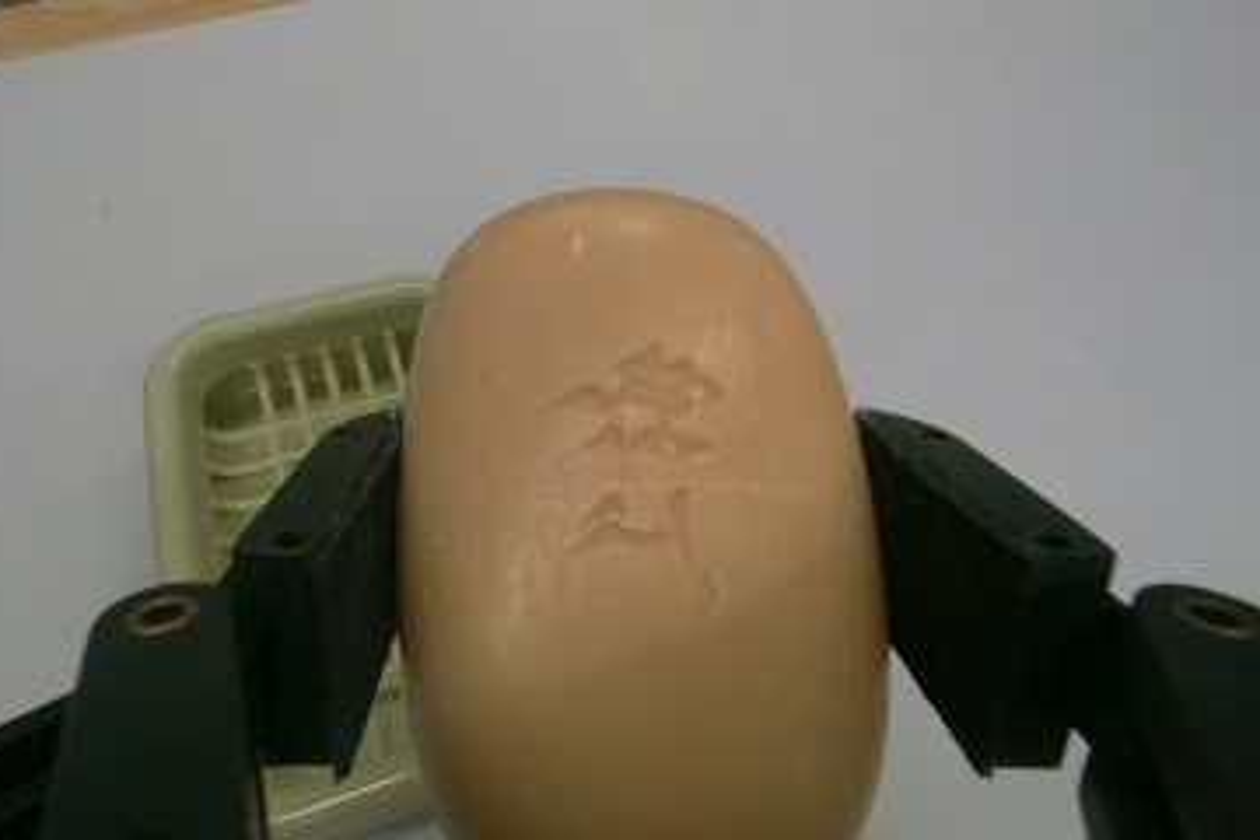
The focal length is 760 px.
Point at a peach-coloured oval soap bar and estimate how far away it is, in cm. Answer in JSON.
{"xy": [645, 642], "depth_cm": 7.1}
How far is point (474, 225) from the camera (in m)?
0.25
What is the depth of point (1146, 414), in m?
0.23
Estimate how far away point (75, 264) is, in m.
0.24
